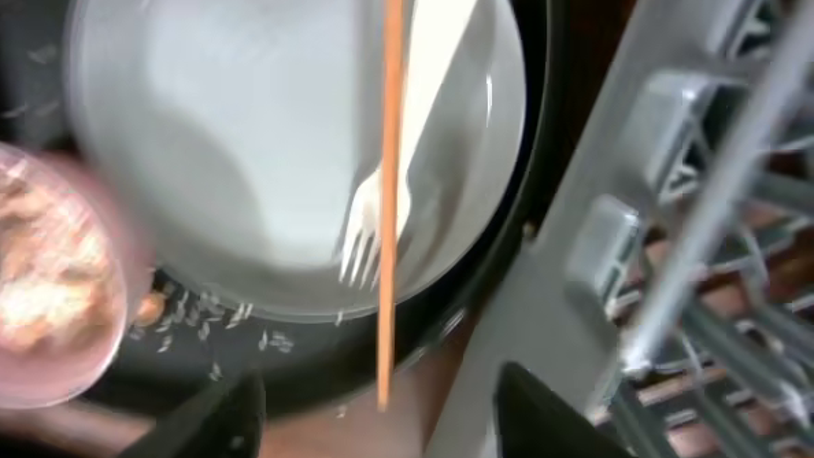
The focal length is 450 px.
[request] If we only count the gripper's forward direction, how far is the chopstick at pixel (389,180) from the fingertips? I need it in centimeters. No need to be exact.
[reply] approximately 10cm
